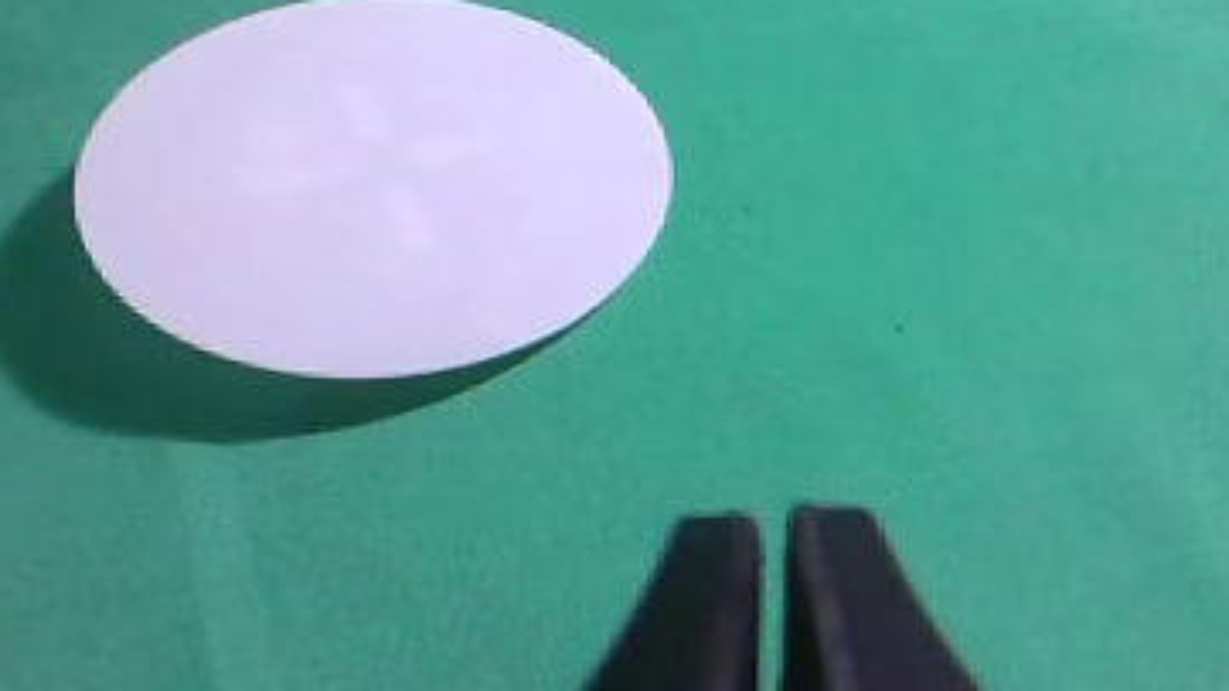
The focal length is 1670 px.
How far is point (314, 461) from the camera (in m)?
0.293
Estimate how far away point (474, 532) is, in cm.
28.0
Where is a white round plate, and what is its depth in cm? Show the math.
Pixel: (379, 185)
Endpoints: (76, 187), (672, 187)
Size in the image = 672 − 76 = 596 px
True size ≈ 11.8 cm
Depth = focal length × true size / size in the image = 1670 × 11.8 / 596 = 33.1 cm
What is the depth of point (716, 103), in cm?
36.6
